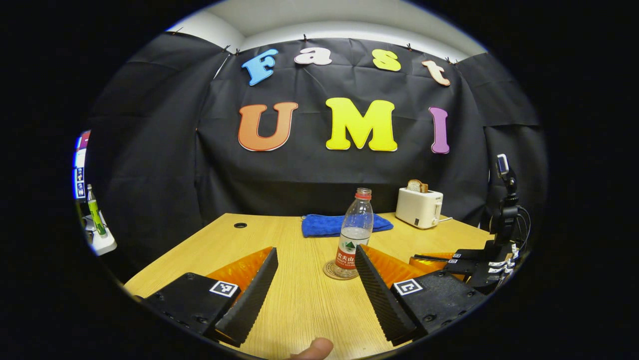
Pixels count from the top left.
Query: Camera-to-point at (x=411, y=85) range? (Unit: millimetres) Format: JSON
Result: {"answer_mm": 621}
Query: i need the depth for the point at (x=293, y=176)
(Unit: millimetres) Format: JSON
Result: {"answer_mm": 670}
Query: Give the depth of the point at (x=245, y=246) relative to the camera. (Unit: millimetres) Format: JSON
Result: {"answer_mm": 397}
Query: what depth is the point at (x=368, y=95) at
(Unit: millimetres) Format: JSON
Result: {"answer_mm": 644}
